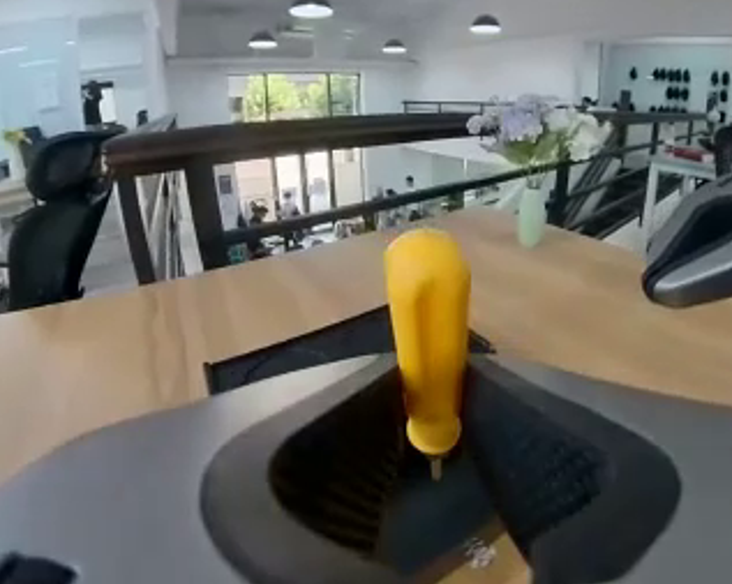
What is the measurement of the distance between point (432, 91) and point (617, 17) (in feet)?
12.080

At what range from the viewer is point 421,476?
12.06 inches

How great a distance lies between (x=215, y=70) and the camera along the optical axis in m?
4.884

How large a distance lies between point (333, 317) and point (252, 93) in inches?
235.24

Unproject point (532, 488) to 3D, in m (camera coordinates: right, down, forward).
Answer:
(0.037, 0.049, 0.077)

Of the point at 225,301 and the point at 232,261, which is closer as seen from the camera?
the point at 225,301

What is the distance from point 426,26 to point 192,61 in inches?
172.07

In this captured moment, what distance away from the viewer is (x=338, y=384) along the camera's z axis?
0.314 feet

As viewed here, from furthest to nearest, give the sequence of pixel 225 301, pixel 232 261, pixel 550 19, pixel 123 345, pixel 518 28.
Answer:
pixel 518 28, pixel 550 19, pixel 232 261, pixel 225 301, pixel 123 345

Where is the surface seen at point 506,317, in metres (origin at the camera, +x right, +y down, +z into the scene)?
(0.204, 0.044, 0.499)

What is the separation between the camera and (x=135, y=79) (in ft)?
12.284

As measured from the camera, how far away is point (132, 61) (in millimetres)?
3592

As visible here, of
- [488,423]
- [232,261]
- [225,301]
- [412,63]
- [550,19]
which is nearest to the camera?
[488,423]

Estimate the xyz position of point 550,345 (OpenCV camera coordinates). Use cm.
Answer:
(23.9, 8.1, 43.4)

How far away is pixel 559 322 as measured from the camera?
471mm

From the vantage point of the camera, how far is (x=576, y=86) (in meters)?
4.673

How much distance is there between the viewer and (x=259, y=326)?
535 millimetres

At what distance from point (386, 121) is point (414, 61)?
21.153ft

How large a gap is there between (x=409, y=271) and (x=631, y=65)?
723.9 centimetres

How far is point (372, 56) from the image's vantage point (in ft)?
18.273

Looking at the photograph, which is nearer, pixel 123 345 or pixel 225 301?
pixel 123 345

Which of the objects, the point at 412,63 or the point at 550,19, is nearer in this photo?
the point at 550,19
